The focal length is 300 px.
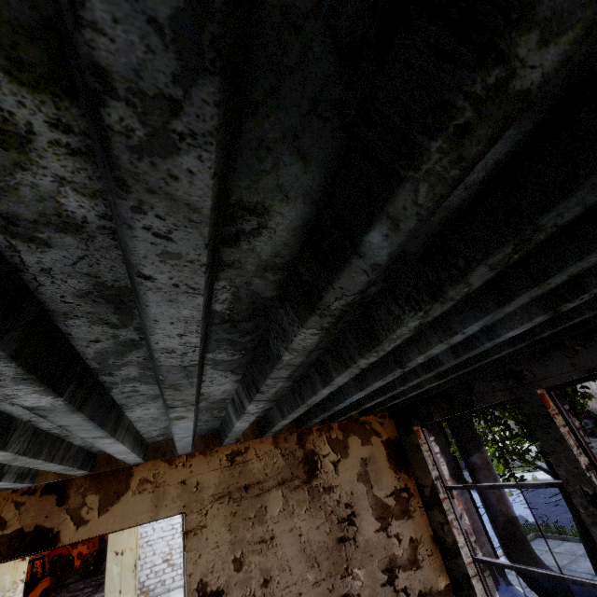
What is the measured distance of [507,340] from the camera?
2.47 m

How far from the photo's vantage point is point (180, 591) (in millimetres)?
15398

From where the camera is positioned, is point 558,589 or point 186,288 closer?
point 186,288

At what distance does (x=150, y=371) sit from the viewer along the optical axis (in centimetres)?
163

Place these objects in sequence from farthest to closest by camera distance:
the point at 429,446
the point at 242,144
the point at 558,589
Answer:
the point at 558,589
the point at 429,446
the point at 242,144

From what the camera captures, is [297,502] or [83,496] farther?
[297,502]

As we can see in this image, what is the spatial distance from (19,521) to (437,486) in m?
4.89

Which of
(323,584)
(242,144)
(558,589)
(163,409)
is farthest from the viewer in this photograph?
(558,589)

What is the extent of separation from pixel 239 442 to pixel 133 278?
12.6 ft

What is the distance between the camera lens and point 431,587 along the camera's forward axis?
3832 mm

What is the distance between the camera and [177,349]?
1067mm

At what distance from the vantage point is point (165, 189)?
1.67 feet

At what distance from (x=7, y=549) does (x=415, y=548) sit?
15.3 ft

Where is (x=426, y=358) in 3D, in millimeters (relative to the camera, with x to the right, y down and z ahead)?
(903, 424, 2102)

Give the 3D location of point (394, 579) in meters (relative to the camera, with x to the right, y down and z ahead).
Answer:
(1.20, 3.54, 3.76)

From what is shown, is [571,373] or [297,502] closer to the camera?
[571,373]

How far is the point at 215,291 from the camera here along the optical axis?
3.61 feet

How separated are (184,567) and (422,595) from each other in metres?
2.96

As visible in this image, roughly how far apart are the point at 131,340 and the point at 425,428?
4.49 metres

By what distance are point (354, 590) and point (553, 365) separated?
344cm

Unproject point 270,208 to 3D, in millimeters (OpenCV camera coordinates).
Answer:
(-75, -246, 816)

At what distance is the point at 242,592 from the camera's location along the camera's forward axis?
10.8 ft

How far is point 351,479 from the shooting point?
4223mm
